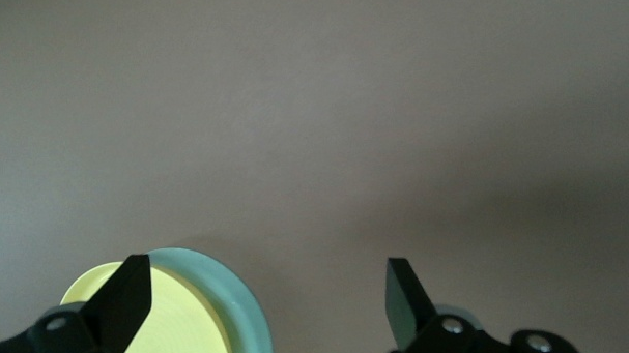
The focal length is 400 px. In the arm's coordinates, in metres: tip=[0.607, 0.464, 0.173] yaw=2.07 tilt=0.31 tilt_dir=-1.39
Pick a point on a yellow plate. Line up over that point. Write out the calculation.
Yellow plate: at (180, 334)
Going straight down, the gripper lands at: (348, 187)
Error right in the picture: about -0.128 m
Error up in the picture: about -0.115 m
Picture right, in the arm's axes = (cos(yaw), sin(yaw)) = (cos(2.07), sin(2.07)) = (-0.479, 0.878)
Picture up, in the arm's axes = (-sin(yaw), cos(yaw)) = (-0.878, -0.479)
Move = error right * picture right + error up * picture up = -0.128 * (-0.479, 0.878) + (-0.115) * (-0.878, -0.479) = (0.162, -0.057) m
Target = tip + move = (0.607, 0.464) + (0.162, -0.057) = (0.769, 0.407) m
Distance to move = sqrt(0.162^2 + (-0.057)^2) = 0.172 m
Already lined up (within 0.02 m)? 0.172 >= 0.02, so no
